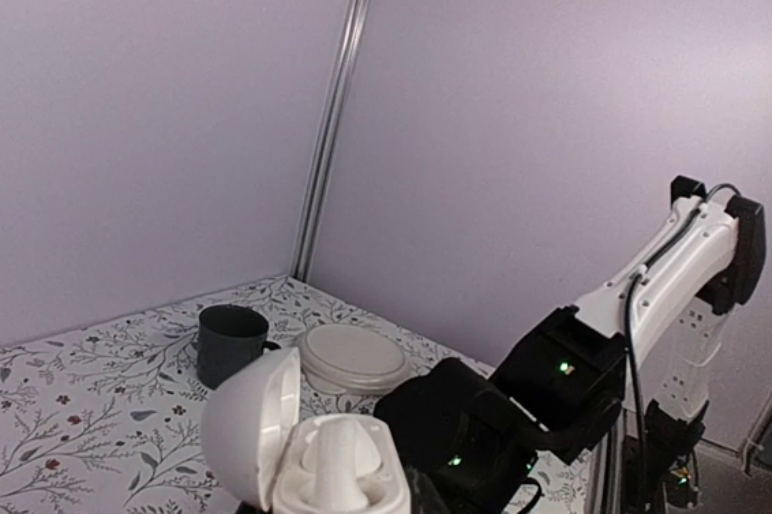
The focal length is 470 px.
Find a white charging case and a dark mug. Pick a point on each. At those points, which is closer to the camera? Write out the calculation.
White charging case: at (326, 472), depth ≈ 7.2 cm
Dark mug: at (232, 340), depth ≈ 53.9 cm
Comparison: 7.2 < 53.9
Closer to the camera: white charging case
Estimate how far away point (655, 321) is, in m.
0.280
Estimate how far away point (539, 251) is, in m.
0.779
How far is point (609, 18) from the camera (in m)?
0.641
